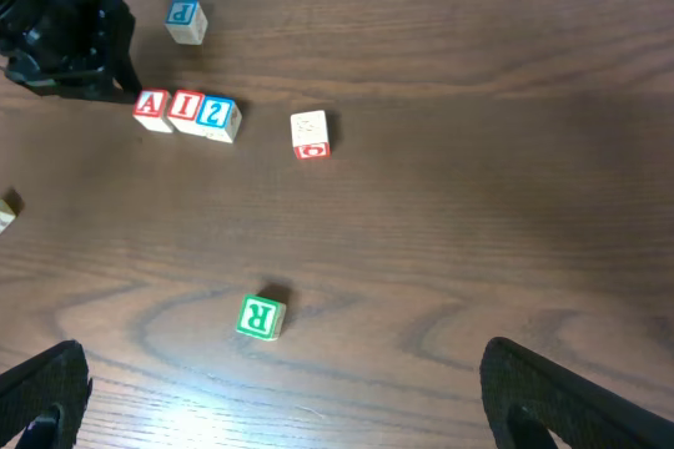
A gripper closing on the green-edged cube needs an opening of about 1.3 inches.
In this photo, of the green-edged cube and the red-edged block @ (189, 100), the one closer to the camera is the green-edged cube.
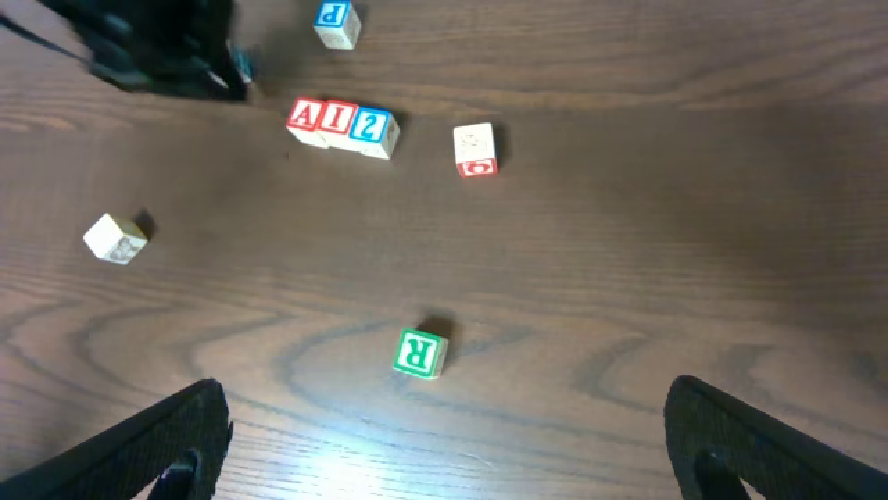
In this photo, of the green-edged cube and the red-edged block @ (340, 111), the one closer to the camera is the green-edged cube.
